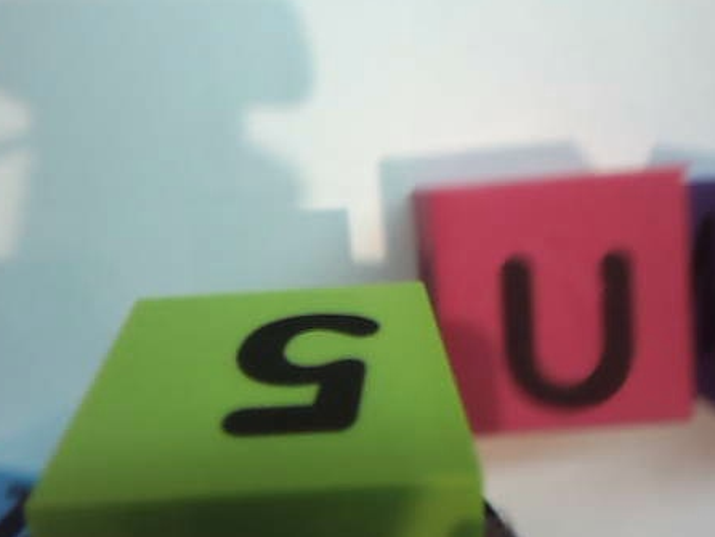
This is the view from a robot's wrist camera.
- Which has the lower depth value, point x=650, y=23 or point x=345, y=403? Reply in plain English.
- The nearer one is point x=345, y=403.
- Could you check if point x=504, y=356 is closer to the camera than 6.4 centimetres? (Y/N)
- N
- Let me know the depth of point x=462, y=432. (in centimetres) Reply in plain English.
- 8.8 centimetres from the camera.
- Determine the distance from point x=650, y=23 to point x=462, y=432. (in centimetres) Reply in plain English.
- Around 14.8 centimetres, point to point.
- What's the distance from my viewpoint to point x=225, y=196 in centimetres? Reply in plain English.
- Depth: 19.7 centimetres.
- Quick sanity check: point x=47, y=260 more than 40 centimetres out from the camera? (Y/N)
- N
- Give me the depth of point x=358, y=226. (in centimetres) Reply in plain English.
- Approximately 19.8 centimetres.
